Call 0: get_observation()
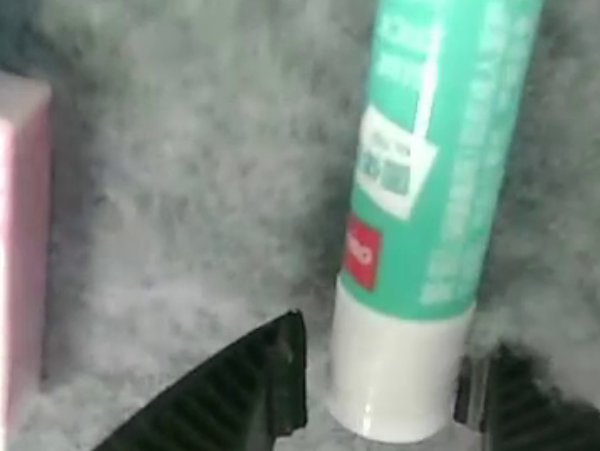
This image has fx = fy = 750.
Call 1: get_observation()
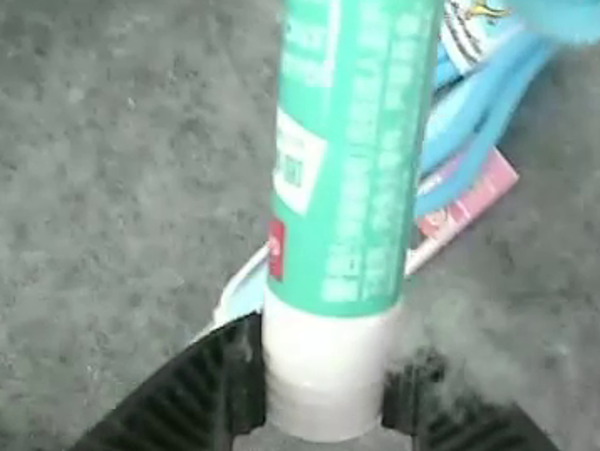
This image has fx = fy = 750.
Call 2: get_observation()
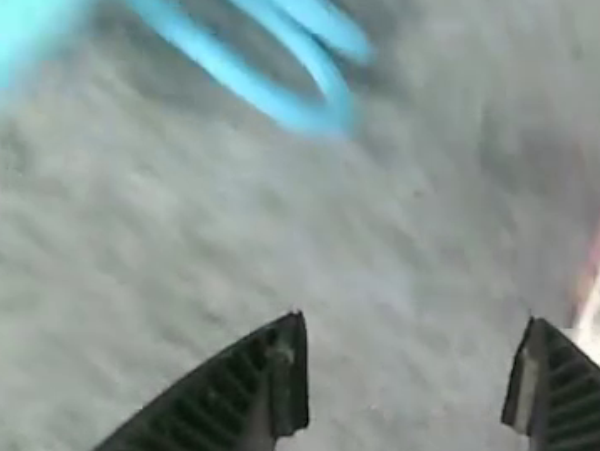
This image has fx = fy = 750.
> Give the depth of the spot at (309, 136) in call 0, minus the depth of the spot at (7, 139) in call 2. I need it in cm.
-6.2 centimetres
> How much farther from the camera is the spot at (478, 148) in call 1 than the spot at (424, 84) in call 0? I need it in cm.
11.9 centimetres
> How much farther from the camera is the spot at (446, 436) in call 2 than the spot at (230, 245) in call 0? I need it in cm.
6.8 centimetres
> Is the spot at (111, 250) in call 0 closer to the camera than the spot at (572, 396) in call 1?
yes
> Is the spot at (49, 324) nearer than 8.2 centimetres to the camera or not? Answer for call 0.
no
